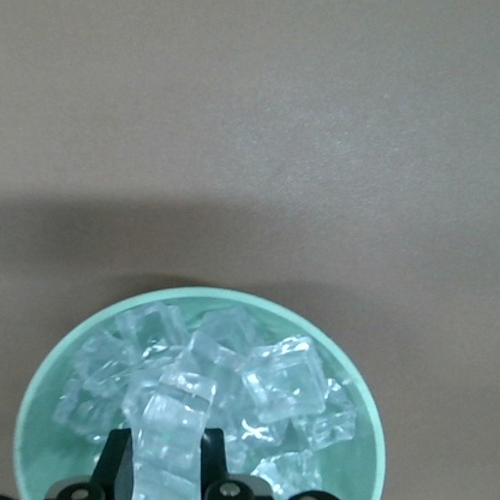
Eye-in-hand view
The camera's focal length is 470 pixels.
The bowl located at 39,405: offset from the fingertips, in the hand frame, in cm? Leave out the unit. Use signs: + is right and up and forward.
=> (-5, 1, 2)
